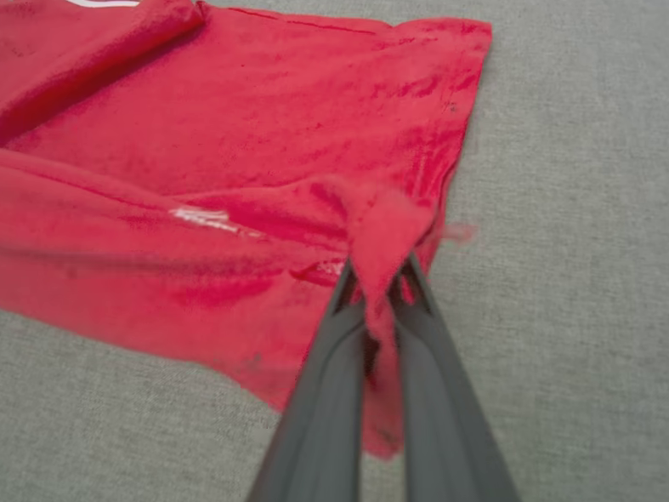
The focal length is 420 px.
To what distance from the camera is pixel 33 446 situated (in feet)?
0.591

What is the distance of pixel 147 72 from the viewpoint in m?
0.264

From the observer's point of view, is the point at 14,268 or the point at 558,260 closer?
the point at 558,260

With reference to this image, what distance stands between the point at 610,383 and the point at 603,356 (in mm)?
10

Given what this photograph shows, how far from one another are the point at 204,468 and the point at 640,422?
6.38 inches

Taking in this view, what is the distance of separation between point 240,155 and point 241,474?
0.146 meters

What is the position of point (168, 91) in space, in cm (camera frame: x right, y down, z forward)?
(-9.9, -9.6, 25.2)

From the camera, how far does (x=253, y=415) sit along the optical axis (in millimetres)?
168

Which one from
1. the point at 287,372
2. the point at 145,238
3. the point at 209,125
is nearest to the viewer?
the point at 287,372

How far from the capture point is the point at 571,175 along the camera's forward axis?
0.612 ft

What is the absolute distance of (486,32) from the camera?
233 mm

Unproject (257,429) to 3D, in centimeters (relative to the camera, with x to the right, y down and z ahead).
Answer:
(-2.9, 6.8, 16.6)

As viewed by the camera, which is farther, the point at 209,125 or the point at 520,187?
the point at 209,125

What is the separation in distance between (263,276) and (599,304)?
14.0cm

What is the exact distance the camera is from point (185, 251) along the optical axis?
18.9 cm

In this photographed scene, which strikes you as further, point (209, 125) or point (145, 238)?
point (209, 125)

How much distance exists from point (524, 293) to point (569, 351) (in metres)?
0.027

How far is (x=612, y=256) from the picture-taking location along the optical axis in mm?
167

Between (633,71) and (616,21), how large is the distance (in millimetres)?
52

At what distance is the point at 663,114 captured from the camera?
0.645 ft

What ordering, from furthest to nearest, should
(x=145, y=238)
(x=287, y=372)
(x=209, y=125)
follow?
(x=209, y=125)
(x=145, y=238)
(x=287, y=372)

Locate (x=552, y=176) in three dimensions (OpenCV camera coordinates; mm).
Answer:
(104, -36, 187)

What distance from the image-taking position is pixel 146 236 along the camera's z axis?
19.3cm
